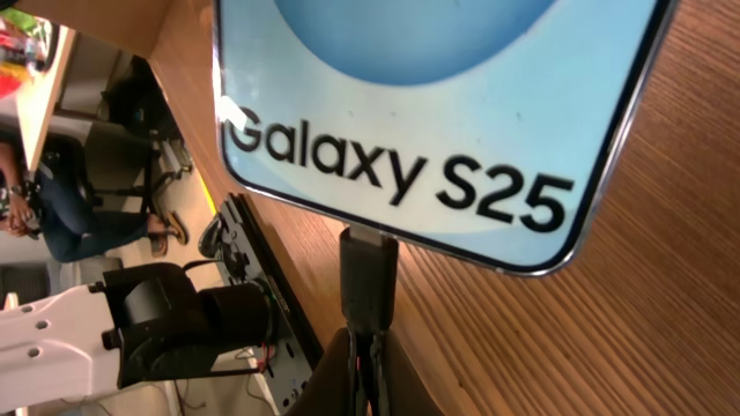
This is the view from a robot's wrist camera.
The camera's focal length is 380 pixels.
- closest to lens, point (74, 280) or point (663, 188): point (663, 188)
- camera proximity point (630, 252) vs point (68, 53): point (630, 252)
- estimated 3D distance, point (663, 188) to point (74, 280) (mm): 2832
